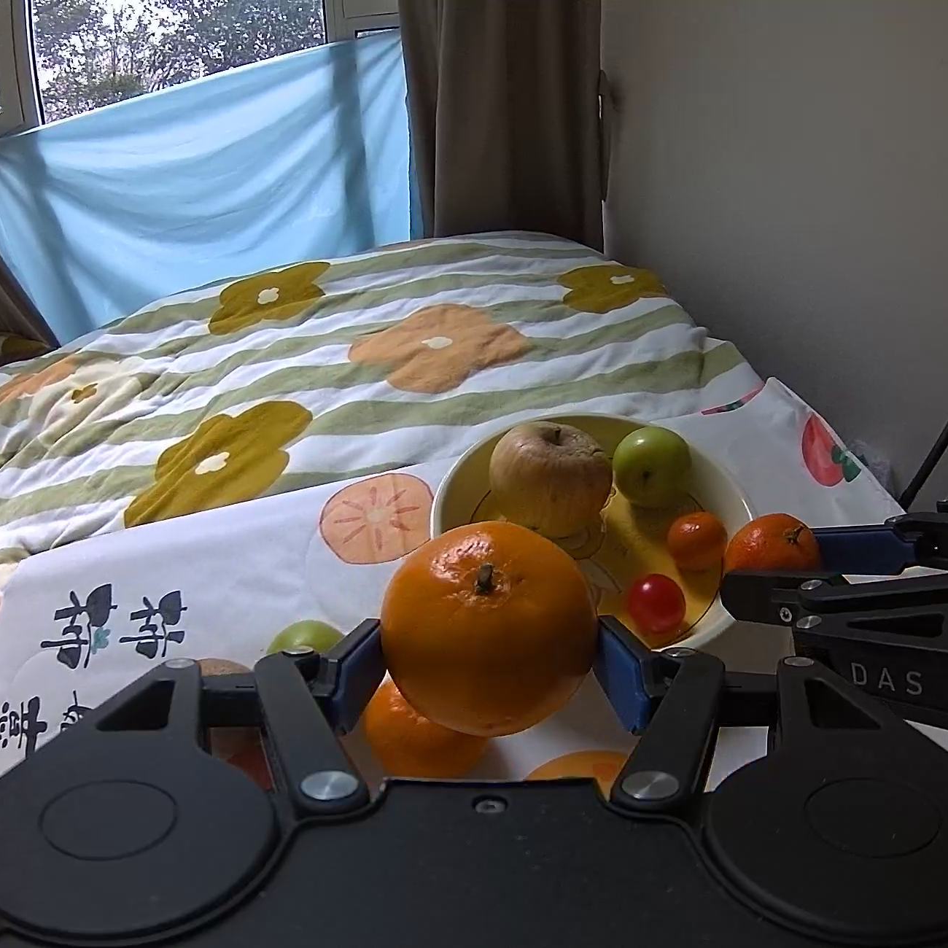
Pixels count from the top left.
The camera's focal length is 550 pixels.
(1) Check whether the red cherry tomato measures more than 7 cm from side to side. Answer yes or no.
Solution: no
(2) How far is the cream bowl seen at (453, 487) away from the fruit-print cloth seen at (245, 577)?
Solution: roughly 15.2 cm
